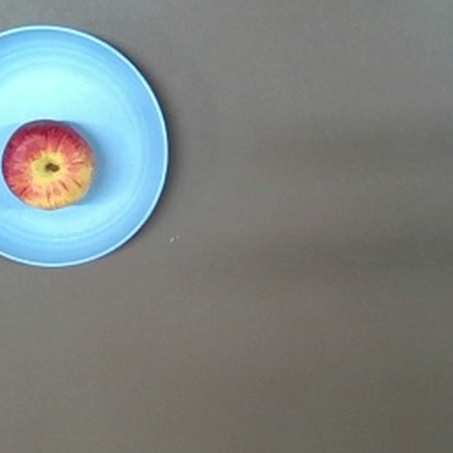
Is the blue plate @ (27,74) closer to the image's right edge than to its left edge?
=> no
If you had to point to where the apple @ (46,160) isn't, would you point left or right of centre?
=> right
